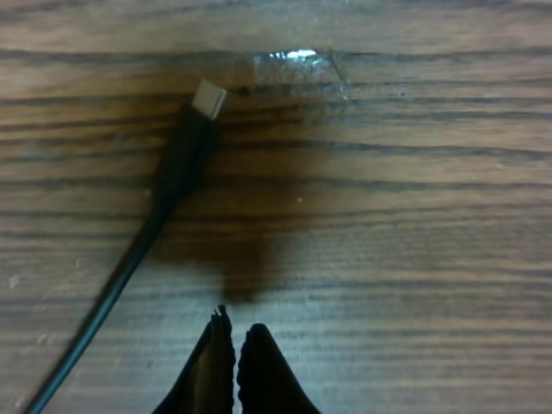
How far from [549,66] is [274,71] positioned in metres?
0.068

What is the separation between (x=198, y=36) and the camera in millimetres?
88

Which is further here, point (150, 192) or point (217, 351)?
point (150, 192)

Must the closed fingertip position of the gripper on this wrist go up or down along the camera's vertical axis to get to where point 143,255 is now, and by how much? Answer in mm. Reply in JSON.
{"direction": "up", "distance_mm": 21}

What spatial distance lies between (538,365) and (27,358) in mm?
158

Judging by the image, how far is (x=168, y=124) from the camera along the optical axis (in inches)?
3.68

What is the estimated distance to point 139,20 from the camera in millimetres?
86

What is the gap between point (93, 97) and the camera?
9.0 centimetres

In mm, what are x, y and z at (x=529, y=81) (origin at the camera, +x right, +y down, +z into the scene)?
(63, -31, 97)

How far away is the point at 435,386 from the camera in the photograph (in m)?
0.121

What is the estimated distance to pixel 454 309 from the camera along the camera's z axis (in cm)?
11.4

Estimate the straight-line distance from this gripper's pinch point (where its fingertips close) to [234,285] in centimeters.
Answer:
1.8

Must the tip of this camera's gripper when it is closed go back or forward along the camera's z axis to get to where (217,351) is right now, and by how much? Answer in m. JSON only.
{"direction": "back", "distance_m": 0.020}

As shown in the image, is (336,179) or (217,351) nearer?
(217,351)

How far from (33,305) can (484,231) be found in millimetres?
131

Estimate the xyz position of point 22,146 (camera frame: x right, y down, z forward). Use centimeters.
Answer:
(-6.6, -1.6, 9.2)

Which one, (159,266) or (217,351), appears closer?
(217,351)

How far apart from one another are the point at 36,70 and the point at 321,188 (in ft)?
0.257

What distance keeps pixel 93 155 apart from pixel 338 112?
0.211 feet

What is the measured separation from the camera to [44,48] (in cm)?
8.6

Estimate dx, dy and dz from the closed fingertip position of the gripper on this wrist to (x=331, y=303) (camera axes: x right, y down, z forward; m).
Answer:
(0.024, -0.006, 0.016)

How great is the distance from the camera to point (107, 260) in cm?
10.2

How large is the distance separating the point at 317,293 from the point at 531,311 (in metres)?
0.064

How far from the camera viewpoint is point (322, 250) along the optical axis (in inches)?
4.16

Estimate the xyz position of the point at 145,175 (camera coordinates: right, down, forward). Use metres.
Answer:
(-0.035, -0.008, 0.097)
